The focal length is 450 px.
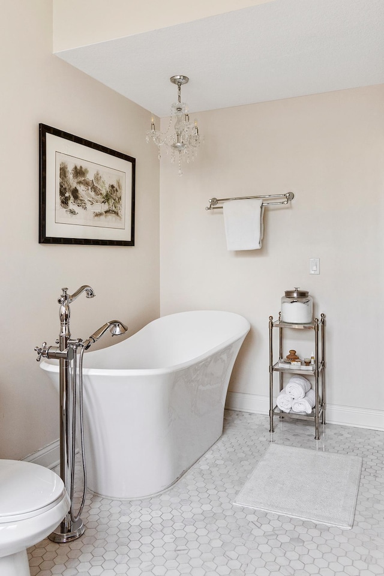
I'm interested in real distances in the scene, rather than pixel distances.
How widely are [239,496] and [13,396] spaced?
124cm

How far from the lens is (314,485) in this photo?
230 cm

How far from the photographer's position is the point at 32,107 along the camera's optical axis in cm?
238

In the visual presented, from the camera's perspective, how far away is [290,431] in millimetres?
3027

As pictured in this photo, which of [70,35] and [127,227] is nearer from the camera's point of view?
[70,35]

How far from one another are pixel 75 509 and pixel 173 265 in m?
2.03

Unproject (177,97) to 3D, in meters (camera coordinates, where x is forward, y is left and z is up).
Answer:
(3.17, 0.10, 1.34)

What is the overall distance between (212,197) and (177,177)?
0.35 m

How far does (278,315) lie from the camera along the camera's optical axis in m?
3.32

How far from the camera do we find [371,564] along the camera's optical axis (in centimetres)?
171

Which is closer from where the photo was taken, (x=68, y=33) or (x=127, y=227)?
(x=68, y=33)

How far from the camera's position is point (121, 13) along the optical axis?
2309 millimetres

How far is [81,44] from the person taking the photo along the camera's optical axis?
242 cm

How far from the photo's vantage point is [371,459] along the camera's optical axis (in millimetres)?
2611

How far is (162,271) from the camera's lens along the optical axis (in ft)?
12.2

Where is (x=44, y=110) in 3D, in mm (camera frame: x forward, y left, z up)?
(2461, 804, 968)

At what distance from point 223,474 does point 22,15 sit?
8.54 ft

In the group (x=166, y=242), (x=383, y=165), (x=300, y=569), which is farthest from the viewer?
(x=166, y=242)

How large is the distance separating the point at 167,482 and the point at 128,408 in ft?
1.69

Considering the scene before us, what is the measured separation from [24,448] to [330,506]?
1566mm

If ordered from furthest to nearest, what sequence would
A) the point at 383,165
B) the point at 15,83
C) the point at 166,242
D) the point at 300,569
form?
the point at 166,242 → the point at 383,165 → the point at 15,83 → the point at 300,569

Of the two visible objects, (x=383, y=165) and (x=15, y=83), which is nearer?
(x=15, y=83)

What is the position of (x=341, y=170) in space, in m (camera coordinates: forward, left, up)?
(3.09, -1.02, 0.80)
